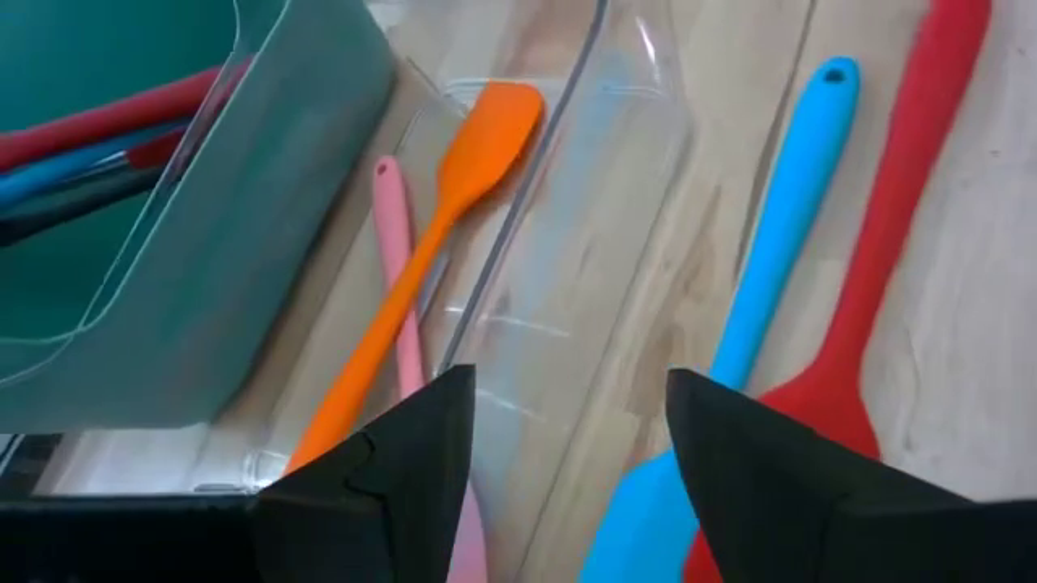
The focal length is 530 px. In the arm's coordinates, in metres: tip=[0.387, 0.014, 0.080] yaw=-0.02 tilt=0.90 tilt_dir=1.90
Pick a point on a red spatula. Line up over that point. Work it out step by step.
Red spatula: at (819, 397)
Where the gripper would land: (645, 451)
Error right in the image ≈ 0.053 m
Error up in the image ≈ 0.010 m
Image right, in the arm's axes = (cos(yaw), sin(yaw)) = (cos(-0.02), sin(-0.02)) = (1.000, -0.020)
Image up, in the arm's axes = (-sin(yaw), cos(yaw)) = (0.020, 1.000)
Move = error right × image right + error up × image up = 0.053 × (1.000, -0.020) + 0.010 × (0.020, 1.000) = (0.053, 0.009) m
Target = tip + move = (0.387, 0.014) + (0.053, 0.009) = (0.440, 0.023) m
Length of the move = √(0.053² + 0.009²) = 0.054 m
Already lined up (within 0.02 m)? 0.054 ≥ 0.02, so no
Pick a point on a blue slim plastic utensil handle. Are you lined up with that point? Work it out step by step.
Blue slim plastic utensil handle: at (650, 523)
Where the gripper would land: (645, 451)
Error right in the image ≈ -0.001 m
Error up in the image ≈ -0.022 m
Image right, in the arm's axes = (cos(yaw), sin(yaw)) = (cos(-0.02), sin(-0.02)) = (1.000, -0.020)
Image up, in the arm's axes = (-sin(yaw), cos(yaw)) = (0.020, 1.000)
Move = error right × image right + error up × image up = -0.001 × (1.000, -0.020) + (-0.022) × (0.020, 1.000) = (-0.001, -0.022) m
Target = tip + move = (0.387, 0.014) + (-0.001, -0.022) = (0.386, -0.008) m
Length of the move = √((-0.001)² + (-0.022)²) = 0.022 m
Lined up (within 0.02 m)? 0.022 ≥ 0.02, so no
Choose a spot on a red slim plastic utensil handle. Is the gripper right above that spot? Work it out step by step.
Red slim plastic utensil handle: at (170, 102)
Where the gripper would land: (645, 451)
Error right in the image ≈ -0.192 m
Error up in the image ≈ 0.163 m
Image right, in the arm's axes = (cos(yaw), sin(yaw)) = (cos(-0.02), sin(-0.02)) = (1.000, -0.020)
Image up, in the arm's axes = (-sin(yaw), cos(yaw)) = (0.020, 1.000)
Move = error right × image right + error up × image up = -0.192 × (1.000, -0.020) + 0.163 × (0.020, 1.000) = (-0.189, 0.167) m
Target = tip + move = (0.387, 0.014) + (-0.189, 0.167) = (0.198, 0.181) m
Length of the move = √((-0.189)² + 0.167²) = 0.252 m
Lined up (within 0.02 m)? 0.252 ≥ 0.02, so no
